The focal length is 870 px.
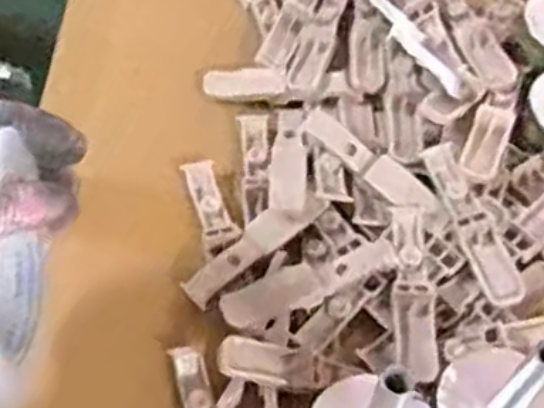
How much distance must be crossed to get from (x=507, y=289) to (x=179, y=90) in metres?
0.235

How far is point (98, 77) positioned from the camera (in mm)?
563

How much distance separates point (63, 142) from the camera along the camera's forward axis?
38.9 centimetres

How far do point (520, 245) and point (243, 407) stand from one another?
183 millimetres

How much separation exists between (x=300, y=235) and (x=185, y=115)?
0.114 meters

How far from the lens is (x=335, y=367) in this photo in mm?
463

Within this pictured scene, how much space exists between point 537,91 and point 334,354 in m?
0.205

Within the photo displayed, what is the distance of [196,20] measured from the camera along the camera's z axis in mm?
596

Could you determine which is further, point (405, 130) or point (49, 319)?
point (405, 130)

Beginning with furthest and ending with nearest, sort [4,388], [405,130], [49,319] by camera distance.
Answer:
[405,130] > [49,319] > [4,388]

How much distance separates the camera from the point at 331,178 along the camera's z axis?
52.5 cm

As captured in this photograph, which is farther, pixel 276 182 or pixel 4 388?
pixel 276 182

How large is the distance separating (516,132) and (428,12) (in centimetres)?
9.9

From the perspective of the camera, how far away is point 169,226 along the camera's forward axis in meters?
0.522

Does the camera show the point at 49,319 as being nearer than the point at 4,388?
No

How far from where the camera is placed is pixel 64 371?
0.459 m

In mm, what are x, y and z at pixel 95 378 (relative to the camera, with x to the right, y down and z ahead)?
(-94, 93, 459)

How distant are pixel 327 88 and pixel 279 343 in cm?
17.8

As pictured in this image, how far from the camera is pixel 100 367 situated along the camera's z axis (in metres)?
0.462

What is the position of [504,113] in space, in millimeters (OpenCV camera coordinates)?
(138, -54, 545)

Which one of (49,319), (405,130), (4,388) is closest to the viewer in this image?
(4,388)

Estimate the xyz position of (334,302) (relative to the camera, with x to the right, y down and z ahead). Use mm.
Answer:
(33, 53, 480)

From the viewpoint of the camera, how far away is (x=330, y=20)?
1.939 ft
